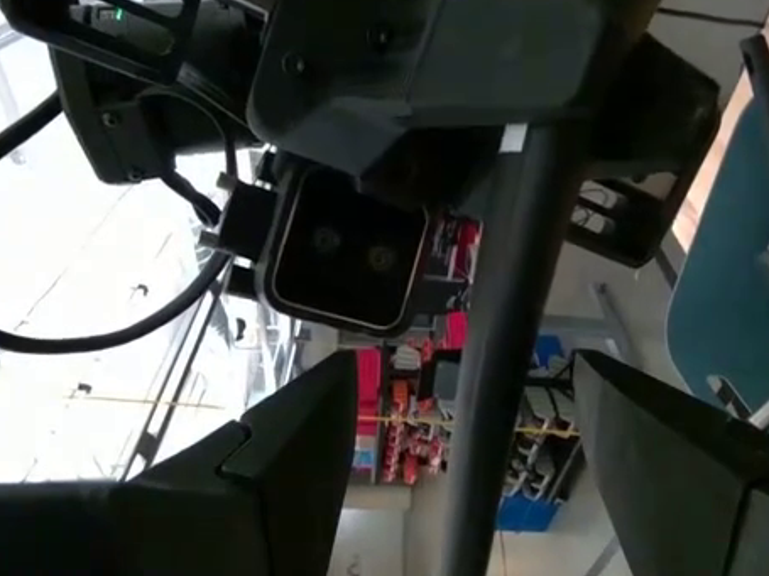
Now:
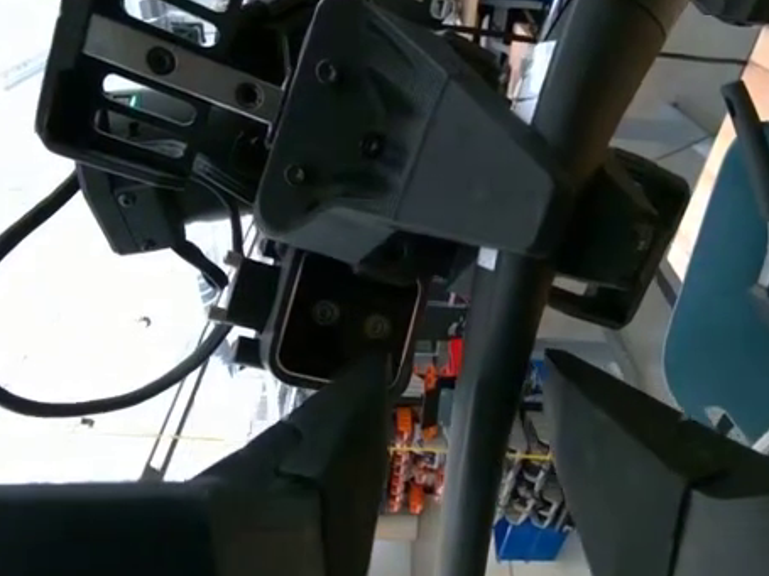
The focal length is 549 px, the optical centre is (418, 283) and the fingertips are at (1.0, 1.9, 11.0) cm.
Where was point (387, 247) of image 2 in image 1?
[395, 155]
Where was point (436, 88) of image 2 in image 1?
out of view
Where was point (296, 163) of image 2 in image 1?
[295, 50]
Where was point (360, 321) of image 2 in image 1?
[363, 251]
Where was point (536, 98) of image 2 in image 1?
out of view
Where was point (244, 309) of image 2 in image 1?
[237, 239]
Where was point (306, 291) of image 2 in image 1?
[304, 218]
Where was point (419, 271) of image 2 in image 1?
[427, 195]
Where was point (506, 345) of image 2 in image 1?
[530, 246]
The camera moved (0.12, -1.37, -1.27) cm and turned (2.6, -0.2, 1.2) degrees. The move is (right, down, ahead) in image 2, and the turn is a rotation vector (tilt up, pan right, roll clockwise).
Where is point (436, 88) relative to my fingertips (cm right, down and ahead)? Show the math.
Match in image 1: out of view, so can't triangulate
Estimated depth ≈ 10.1 cm
Right of the camera = (x − centre x) × depth ÷ focal length = (436 − 418) × 10.1 ÷ 549 = 0.3 cm
Down from the camera = (y − centre y) × depth ÷ focal length = (88 − 283) × 10.1 ÷ 549 = -3.6 cm
Offset = (right, down, depth) − fingertips = (0.3, -3.6, 10.1) − (1.0, 1.9, 11.0) = (-0.7, -5.5, -0.9) cm
If I closed now, would that point be between the fingertips? no
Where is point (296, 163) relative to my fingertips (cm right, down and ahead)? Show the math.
Match in image 1: (295, 50)
Lens distortion: small
Corrected for the turn = (295, 50) rotated by (-2.6, 0.2, -1.2) degrees = (295, 82)
Disparity in y = 82 − 163 = -81 px
Pixels from centre = 82 − 283 = -201 px
Depth = (focal length × move down − pixels from centre × move ahead) ÷ disparity = (549 × (-1.37) − (-201) × (-1.27)) ÷ (-81) = (-752.13 − 255.27) ÷ (-81) = -1007.4 ÷ (-81) = 12.4 cm
Right of the camera = (x − centre x) × depth ÷ focal length = (296 − 418) × 12.4 ÷ 549 = -2.8 cm
Down from the camera = (y − centre y) × depth ÷ focal length = (163 − 283) × 12.4 ÷ 549 = -2.7 cm
Offset = (right, down, depth) − fingertips = (-2.8, -2.7, 12.4) − (1.0, 1.9, 11.0) = (-3.8, -4.6, 1.4) cm
If I closed now, would that point be between the fingertips? no
